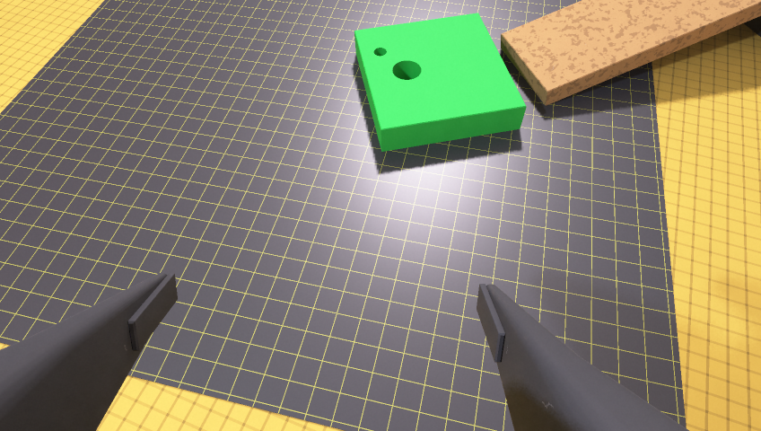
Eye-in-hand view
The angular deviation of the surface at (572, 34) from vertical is 80°.
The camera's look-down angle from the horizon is 56°.
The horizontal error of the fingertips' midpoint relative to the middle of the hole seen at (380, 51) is 0.230 metres.
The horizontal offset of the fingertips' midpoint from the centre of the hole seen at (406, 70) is 0.213 metres.
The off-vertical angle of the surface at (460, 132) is 0°.
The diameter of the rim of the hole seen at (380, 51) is 0.009 metres.
